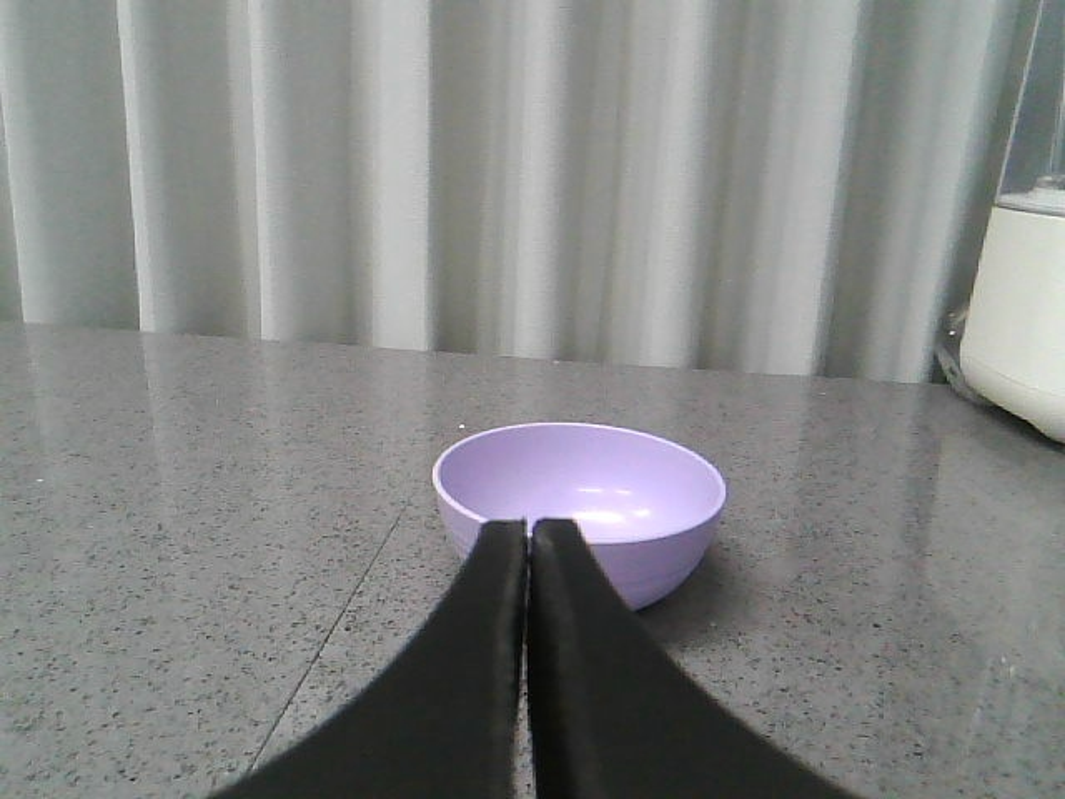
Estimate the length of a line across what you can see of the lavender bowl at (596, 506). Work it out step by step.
Real size ~ 13.0 cm
Endpoints: (437, 459), (710, 541)
Size in pixels = sqrt((710 - 437)**2 + (541 - 459)**2) = 285 px
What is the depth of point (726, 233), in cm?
76.9
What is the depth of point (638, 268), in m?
0.778
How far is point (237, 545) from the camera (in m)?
0.420
